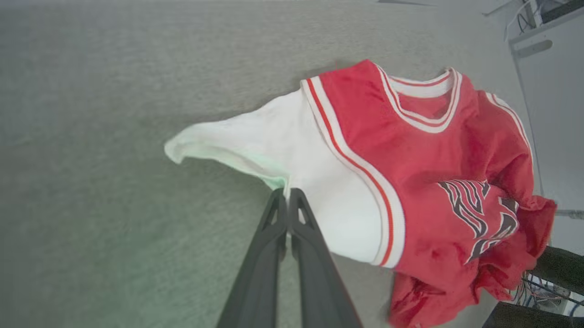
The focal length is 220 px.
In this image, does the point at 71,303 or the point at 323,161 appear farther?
the point at 323,161

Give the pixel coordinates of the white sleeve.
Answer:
(283,151)

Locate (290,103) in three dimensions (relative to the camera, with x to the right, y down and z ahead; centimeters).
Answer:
(-0.1, -5.7, 18.2)

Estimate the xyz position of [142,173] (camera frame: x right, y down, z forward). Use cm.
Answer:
(-9.1, 0.0, 13.4)

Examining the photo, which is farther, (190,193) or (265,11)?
(265,11)

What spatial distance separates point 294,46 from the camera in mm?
207

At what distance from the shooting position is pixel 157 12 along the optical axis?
0.15 meters

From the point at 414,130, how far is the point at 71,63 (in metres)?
0.29

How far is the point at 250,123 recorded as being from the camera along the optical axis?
0.533ft

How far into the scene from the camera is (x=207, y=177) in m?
0.15

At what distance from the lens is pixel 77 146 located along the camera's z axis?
0.12 meters

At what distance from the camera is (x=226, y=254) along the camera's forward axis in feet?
0.49

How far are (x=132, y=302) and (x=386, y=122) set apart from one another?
246 millimetres

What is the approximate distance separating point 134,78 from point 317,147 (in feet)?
0.45

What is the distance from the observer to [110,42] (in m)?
0.14

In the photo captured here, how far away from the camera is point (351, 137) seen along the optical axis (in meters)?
0.20

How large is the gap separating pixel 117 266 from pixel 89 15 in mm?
158
